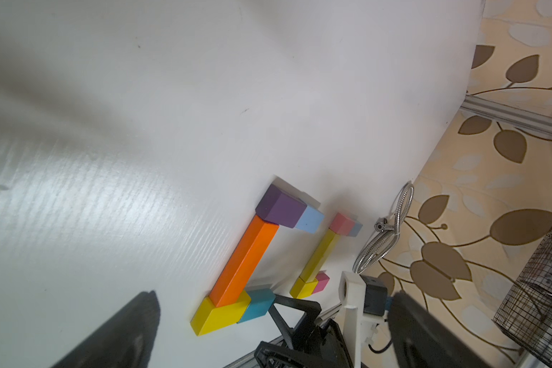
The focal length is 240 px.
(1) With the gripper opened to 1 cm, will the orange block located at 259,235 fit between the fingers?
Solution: No
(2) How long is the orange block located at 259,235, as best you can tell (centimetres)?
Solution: 9.0 cm
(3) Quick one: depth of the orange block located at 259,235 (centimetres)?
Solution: 22.5 cm
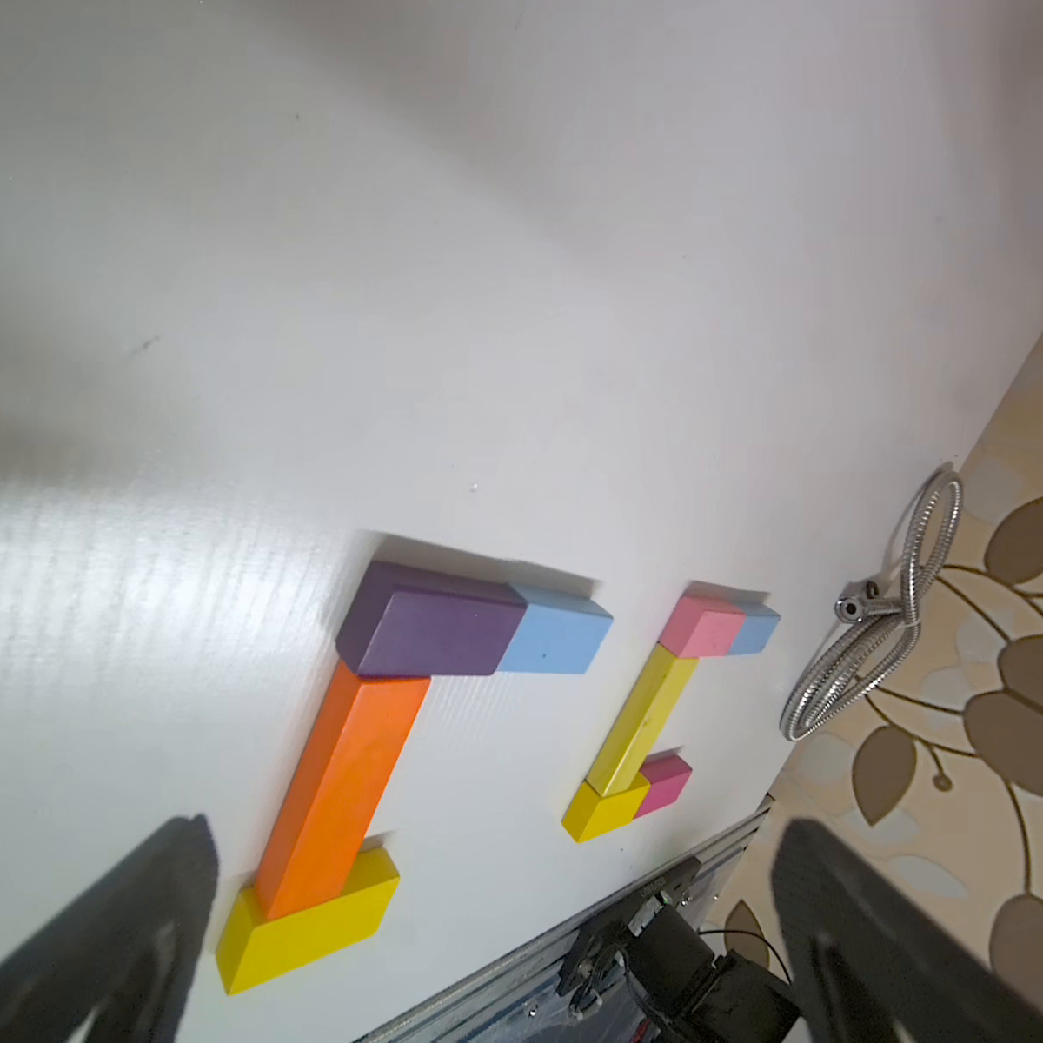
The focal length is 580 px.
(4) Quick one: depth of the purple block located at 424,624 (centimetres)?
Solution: 17.6 cm
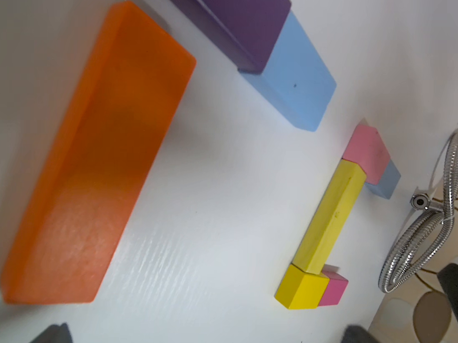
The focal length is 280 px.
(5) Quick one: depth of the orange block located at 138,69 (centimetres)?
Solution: 8.5 cm
